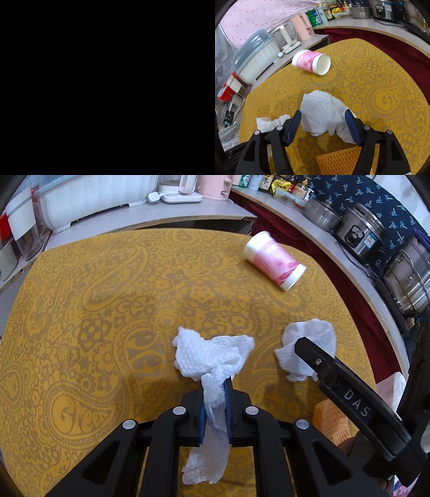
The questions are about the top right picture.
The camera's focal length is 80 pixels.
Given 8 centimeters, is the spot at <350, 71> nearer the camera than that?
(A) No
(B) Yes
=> (A) No
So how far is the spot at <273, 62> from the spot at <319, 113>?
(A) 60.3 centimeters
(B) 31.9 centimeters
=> (A) 60.3 centimeters
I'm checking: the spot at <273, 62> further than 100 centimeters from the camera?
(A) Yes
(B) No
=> (B) No
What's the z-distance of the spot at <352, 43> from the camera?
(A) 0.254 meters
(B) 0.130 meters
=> (A) 0.254 meters
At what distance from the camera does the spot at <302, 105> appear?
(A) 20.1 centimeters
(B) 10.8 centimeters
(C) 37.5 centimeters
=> (B) 10.8 centimeters
